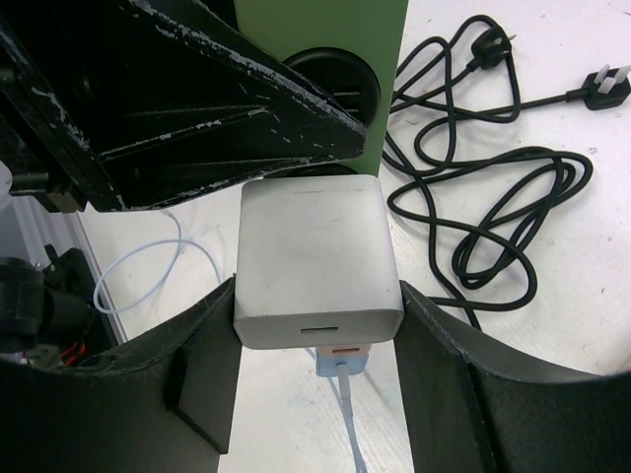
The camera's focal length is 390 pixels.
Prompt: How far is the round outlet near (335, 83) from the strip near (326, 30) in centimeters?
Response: 1.5 centimeters

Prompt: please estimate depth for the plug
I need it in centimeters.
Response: 12.7 centimeters

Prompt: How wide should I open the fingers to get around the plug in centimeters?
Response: 5.1 centimeters

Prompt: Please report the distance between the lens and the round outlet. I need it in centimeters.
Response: 11.4 centimeters

